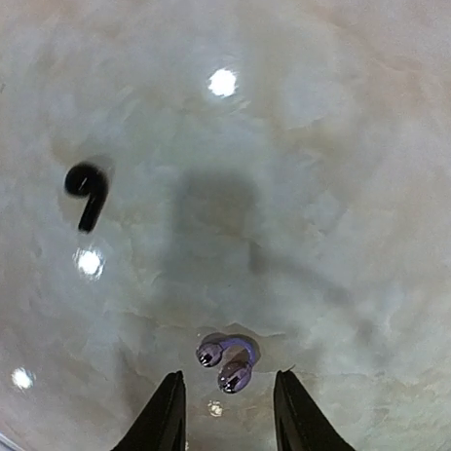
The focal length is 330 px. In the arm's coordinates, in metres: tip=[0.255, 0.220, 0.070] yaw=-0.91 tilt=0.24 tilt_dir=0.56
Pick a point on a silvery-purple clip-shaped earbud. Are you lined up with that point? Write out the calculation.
Silvery-purple clip-shaped earbud: pixel (236, 373)
Where the gripper would land: (224, 302)
Offset right in the image ≈ 0.006 m
Offset up in the image ≈ -0.039 m
Image right, in the arm's axes = (cos(yaw), sin(yaw)) = (cos(-0.91), sin(-0.91)) = (0.614, -0.790)
Image up, in the arm's axes = (-sin(yaw), cos(yaw)) = (0.790, 0.614)
Move = offset right · image right + offset up · image up = 0.006 · (0.614, -0.790) + (-0.039) · (0.790, 0.614) = (-0.027, -0.029) m
Target = tip + move = (0.255, 0.220) + (-0.027, -0.029) = (0.228, 0.191) m
Distance to move = √((-0.027)² + (-0.029)²) = 0.040 m
Lined up (within 0.02 m)? 0.040 ≥ 0.02, so no
